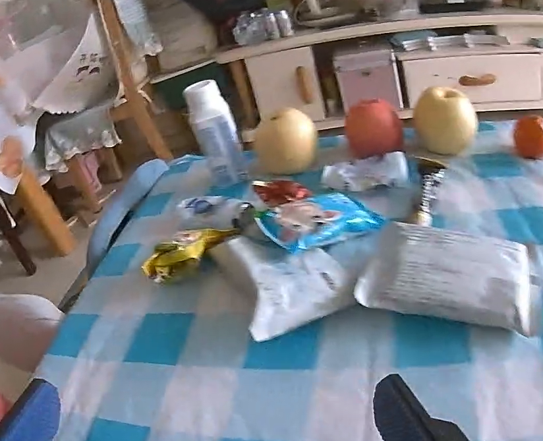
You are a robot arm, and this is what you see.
the point at (295, 244) depth: 334 millimeters
the point at (480, 258)-the point at (507, 128) closer to camera: the point at (480, 258)
viewer distance to the point at (222, 223): 424 millimeters
est. distance the point at (137, 294) to the point at (295, 244): 169 millimeters
camera-to-point at (84, 134) distance: 1413 millimeters
est. distance the point at (222, 223) to the point at (145, 424): 224 millimeters
